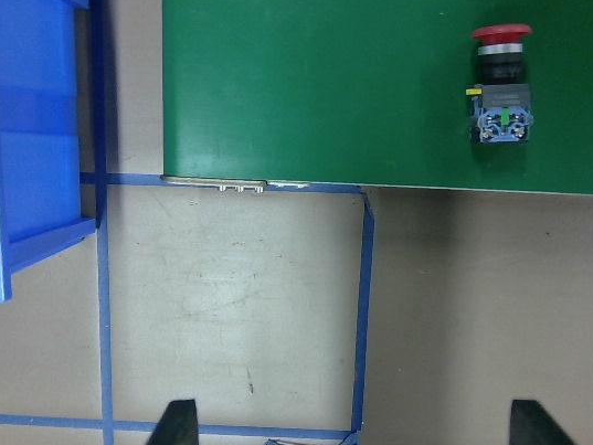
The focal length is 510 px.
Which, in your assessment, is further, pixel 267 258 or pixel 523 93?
pixel 267 258

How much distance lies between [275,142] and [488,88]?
15.5cm

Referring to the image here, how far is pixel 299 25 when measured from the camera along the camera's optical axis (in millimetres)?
365

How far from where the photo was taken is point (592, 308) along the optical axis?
0.457 meters

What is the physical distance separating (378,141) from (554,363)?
279 millimetres

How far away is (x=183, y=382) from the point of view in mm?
488

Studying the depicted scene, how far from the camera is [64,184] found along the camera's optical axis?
429 millimetres

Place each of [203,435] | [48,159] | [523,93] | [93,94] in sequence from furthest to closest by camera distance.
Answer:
[203,435] > [93,94] > [48,159] > [523,93]

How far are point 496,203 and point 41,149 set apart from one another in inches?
14.66

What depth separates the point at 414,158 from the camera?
37.5 centimetres

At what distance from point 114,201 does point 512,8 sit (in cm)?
35.7

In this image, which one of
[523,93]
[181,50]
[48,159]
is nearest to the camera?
[523,93]

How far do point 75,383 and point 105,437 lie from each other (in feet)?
0.201

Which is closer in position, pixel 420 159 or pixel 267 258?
pixel 420 159

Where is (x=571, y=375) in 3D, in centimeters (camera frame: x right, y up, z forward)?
(25.8, -14.4, 46.8)

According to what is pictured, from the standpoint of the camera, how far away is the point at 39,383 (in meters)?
0.495

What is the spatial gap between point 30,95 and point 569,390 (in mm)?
520

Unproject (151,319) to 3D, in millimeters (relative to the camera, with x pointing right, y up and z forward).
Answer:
(-133, -90, 479)

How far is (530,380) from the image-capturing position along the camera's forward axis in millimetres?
471

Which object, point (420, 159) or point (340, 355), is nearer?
point (420, 159)

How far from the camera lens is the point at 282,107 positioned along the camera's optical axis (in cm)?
37.5

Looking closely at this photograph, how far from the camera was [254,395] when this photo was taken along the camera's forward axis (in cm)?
48.6

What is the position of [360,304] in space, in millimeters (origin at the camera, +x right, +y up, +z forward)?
(59, -75, 466)
